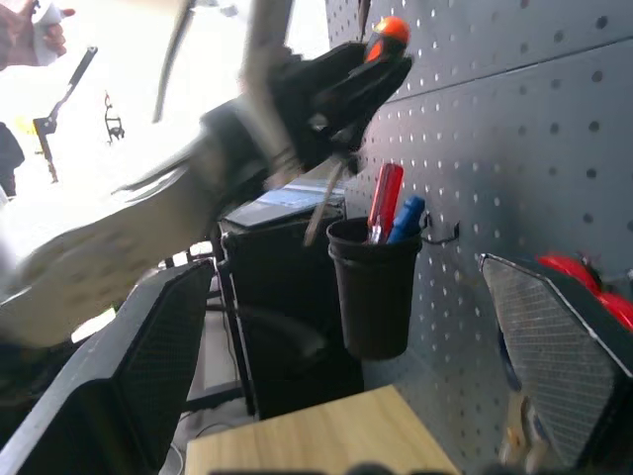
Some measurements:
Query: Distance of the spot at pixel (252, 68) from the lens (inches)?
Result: 6.8 in.
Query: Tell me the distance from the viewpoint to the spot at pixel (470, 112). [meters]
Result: 0.292 m.
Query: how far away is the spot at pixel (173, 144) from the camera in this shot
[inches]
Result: 7.1 in.
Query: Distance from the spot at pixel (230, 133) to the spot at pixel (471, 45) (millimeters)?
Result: 199 mm.
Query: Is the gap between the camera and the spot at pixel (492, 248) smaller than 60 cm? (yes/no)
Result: Yes.
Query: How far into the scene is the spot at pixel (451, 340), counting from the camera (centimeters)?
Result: 37.5 cm.
